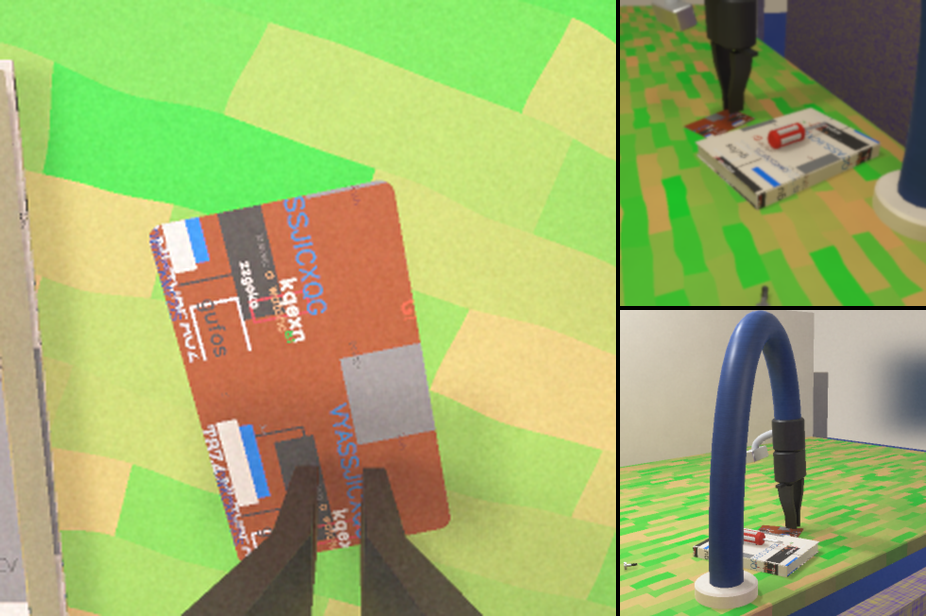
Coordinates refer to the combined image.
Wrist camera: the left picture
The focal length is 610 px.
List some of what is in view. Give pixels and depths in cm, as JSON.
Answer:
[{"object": "card", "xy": [305, 357], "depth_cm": 13.9}]

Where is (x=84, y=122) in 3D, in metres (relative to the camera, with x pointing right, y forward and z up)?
(-0.046, 0.130, 0.038)

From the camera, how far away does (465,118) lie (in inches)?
5.00

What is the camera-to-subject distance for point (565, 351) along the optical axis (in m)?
0.14

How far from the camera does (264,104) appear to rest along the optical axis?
12.8 centimetres

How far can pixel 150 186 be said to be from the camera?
0.13 m

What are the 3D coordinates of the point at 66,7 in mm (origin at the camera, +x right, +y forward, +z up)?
(-47, 125, 59)

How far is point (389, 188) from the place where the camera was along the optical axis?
0.13 metres

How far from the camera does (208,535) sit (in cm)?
15.0

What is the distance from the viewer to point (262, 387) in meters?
0.14

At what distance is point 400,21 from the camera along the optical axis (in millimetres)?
124
